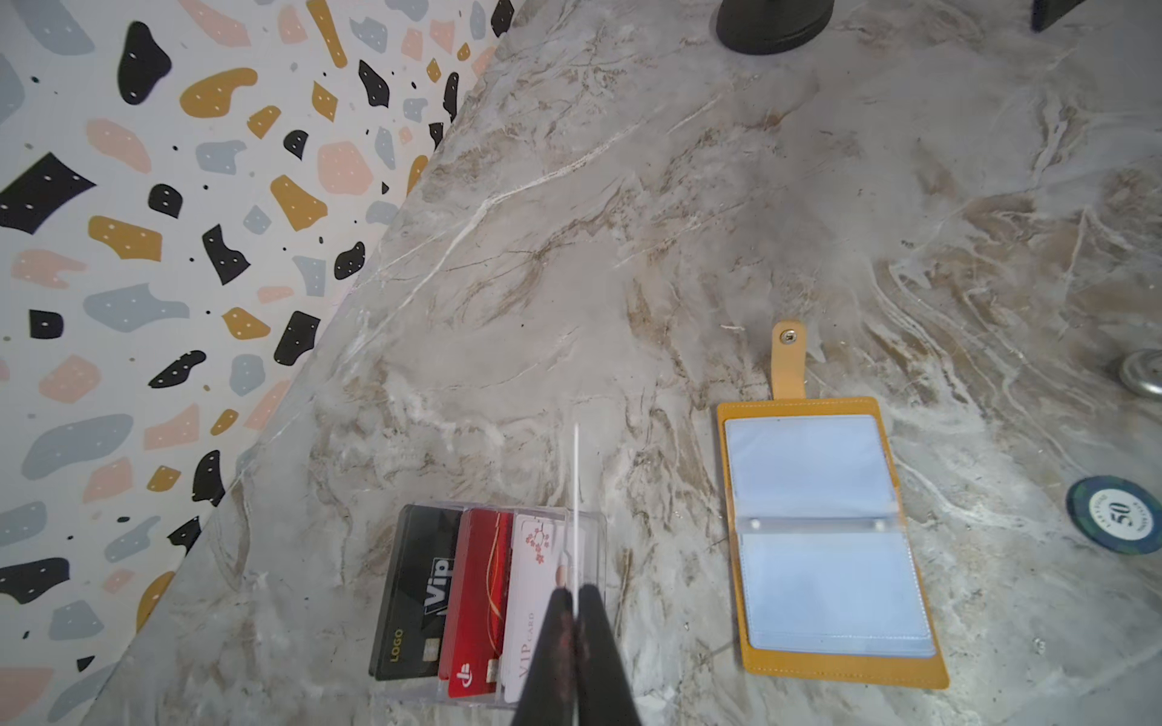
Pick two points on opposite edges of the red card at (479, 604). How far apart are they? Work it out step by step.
Actual span: about 3.3 cm
Edges: (451, 601), (506, 607)
Span in the image = sqrt((506 - 451)^2 + (607 - 601)^2) = 55 px
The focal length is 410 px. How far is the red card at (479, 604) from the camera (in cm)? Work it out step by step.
Depth = focal length * actual span / span in the image = 410 * 3.3 / 55 = 24.6 cm
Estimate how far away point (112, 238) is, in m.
0.300
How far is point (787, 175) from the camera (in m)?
0.366
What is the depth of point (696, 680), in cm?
24.9
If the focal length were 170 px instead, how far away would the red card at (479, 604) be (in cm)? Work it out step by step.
Depth = focal length * actual span / span in the image = 170 * 3.3 / 55 = 10.2 cm
